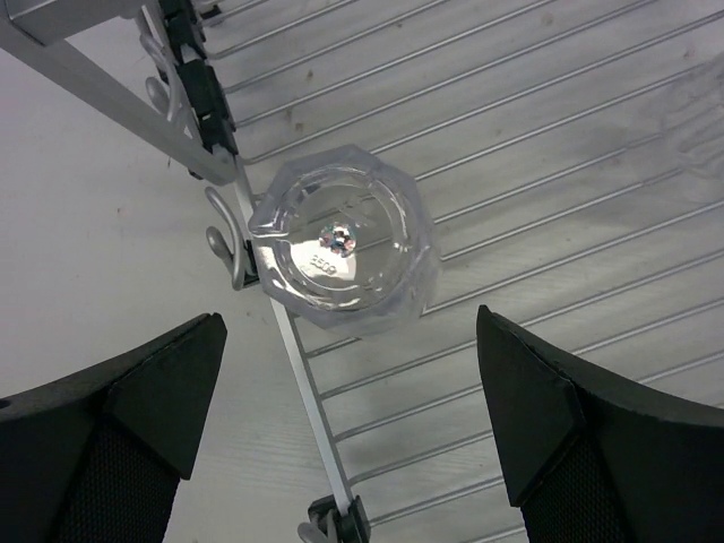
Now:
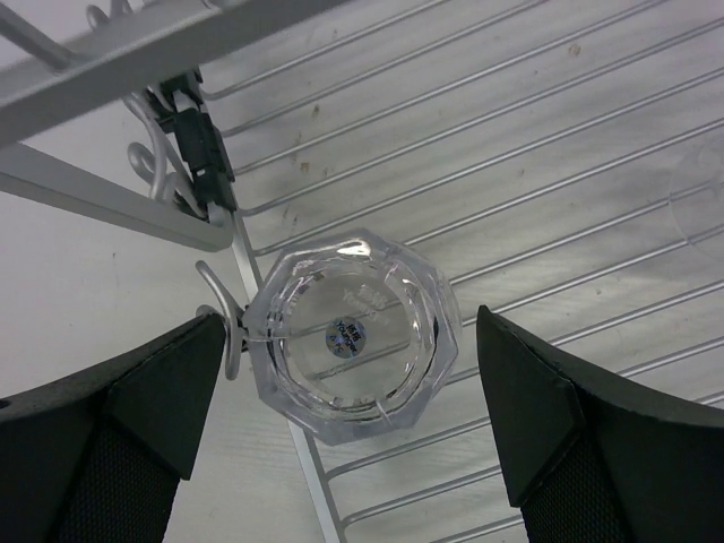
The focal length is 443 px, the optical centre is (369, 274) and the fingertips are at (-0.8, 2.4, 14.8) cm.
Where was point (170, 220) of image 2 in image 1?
[183, 142]
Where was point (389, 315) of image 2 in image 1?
[375, 222]
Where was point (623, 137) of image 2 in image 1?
[586, 92]
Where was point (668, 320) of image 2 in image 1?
[627, 258]
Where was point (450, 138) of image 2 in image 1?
[430, 94]
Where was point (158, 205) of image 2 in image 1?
[173, 128]
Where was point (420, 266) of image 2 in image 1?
[403, 178]
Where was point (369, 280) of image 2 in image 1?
[358, 190]
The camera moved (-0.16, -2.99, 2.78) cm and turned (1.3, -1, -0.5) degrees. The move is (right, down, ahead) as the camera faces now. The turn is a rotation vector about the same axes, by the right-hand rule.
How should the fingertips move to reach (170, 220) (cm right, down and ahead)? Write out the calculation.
Match in image 1: (183, 142)
Lens distortion: small
Without the rotation = (183, 142) rotated by (-1.3, 1, 0.5) degrees = (194, 152)
Parallax in y = 152 - 220 = -68 px
Pixels from centre = 152 - 274 = -122 px
Depth = (focal length × move down - pixels from centre × move ahead) / parallax = (443 × (-2.99) - (-122) × 2.78) / (-68) = (-1324.57 - (-339.16)) / (-68) = -985.41 / (-68) = 14.5 cm
Right of the camera = (x - centre x) × depth / focal length = (170 - 369) × 14.5 / 443 = -6.5 cm
Down from the camera = (y - centre y) × depth / focal length = (220 - 274) × 14.5 / 443 = -1.8 cm
From the fingertips = (right, down, depth) - fingertips = (-6.5, -1.8, 14.5) - (-0.8, 2.4, 14.8) = (-5.7, -4.2, -0.3) cm
Is that point where the fingertips would close? no
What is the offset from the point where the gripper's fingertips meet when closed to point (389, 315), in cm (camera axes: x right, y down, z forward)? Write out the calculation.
Match in image 1: (375, 222)
Lens distortion: small
Without the rotation = (375, 222) rotated by (-1.3, 1, 0.5) degrees = (383, 232)
Parallax in y = 232 - 315 = -83 px
Pixels from centre = 232 - 274 = -42 px
Depth = (focal length × move down - pixels from centre × move ahead) / parallax = (443 × (-2.99) - (-42) × 2.78) / (-83) = (-1324.57 - (-116.76)) / (-83) = -1207.81 / (-83) = 14.6 cm
Right of the camera = (x - centre x) × depth / focal length = (389 - 369) × 14.6 / 443 = 0.7 cm
Down from the camera = (y - centre y) × depth / focal length = (315 - 274) × 14.6 / 443 = 1.4 cm
From the fingertips = (right, down, depth) - fingertips = (0.7, 1.4, 14.6) - (-0.8, 2.4, 14.8) = (1.5, -1.0, -0.2) cm
Is that point where the fingertips would close? maybe
